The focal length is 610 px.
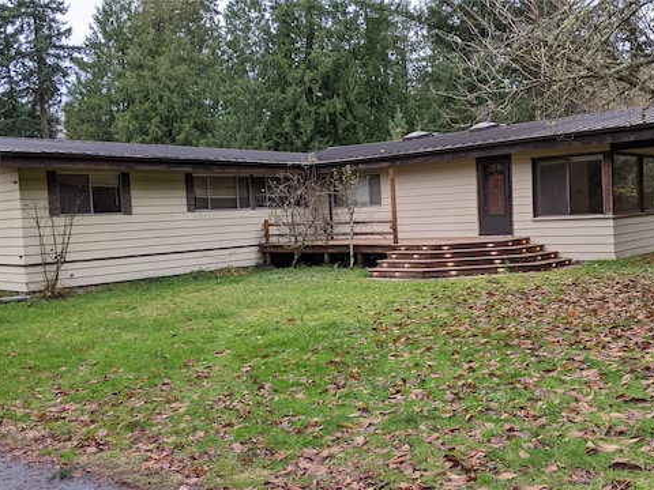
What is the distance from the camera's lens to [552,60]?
289 inches

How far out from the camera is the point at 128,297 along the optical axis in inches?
449

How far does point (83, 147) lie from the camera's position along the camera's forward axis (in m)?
13.3

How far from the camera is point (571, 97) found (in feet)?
28.0

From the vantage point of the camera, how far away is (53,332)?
27.9 ft

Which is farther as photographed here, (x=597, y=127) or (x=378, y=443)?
(x=597, y=127)

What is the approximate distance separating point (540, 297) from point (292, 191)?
29.6ft

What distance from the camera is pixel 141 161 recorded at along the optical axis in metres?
12.9

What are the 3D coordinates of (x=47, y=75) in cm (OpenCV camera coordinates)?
(-1614, -981, 3647)

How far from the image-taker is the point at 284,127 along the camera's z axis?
30168mm

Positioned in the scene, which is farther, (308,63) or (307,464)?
(308,63)

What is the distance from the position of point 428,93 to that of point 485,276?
19.6 metres

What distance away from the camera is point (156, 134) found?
31.5 meters

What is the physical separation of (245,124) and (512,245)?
20838mm

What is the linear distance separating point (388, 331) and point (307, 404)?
7.23 feet

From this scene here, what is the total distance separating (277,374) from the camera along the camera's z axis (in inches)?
225

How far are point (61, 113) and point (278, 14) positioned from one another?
56.1 feet

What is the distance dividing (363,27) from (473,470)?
30.7 metres

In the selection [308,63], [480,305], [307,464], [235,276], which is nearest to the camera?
[307,464]

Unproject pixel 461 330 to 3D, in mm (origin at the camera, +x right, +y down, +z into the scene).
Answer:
(1482, 940, 6664)

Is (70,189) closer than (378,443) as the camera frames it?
No

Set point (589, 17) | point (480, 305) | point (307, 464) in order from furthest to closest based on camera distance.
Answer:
point (480, 305) > point (589, 17) > point (307, 464)

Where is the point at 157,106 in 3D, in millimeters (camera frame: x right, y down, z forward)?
(-8624, -7058, 31832)
